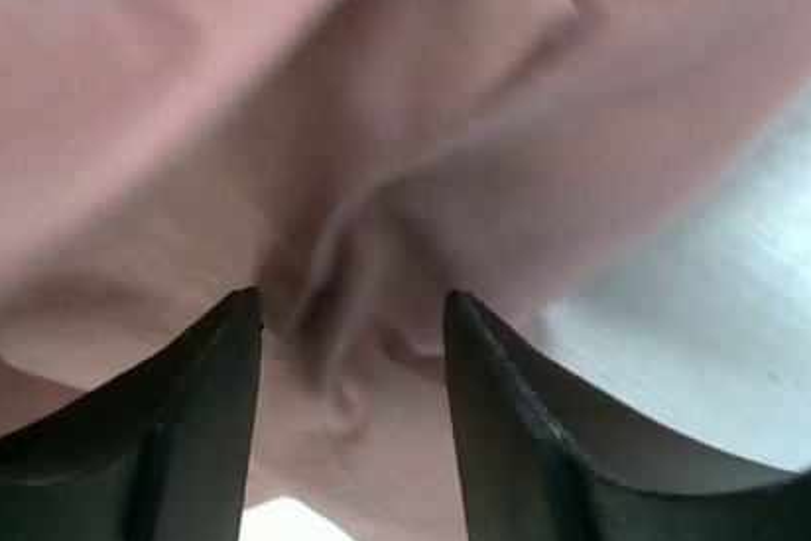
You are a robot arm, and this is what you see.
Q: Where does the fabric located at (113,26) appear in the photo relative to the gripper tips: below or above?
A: above
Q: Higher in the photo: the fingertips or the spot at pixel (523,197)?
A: the spot at pixel (523,197)
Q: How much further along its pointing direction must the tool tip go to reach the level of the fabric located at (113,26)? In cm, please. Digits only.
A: 3.1
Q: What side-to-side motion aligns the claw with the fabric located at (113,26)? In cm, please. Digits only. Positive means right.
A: -4.2
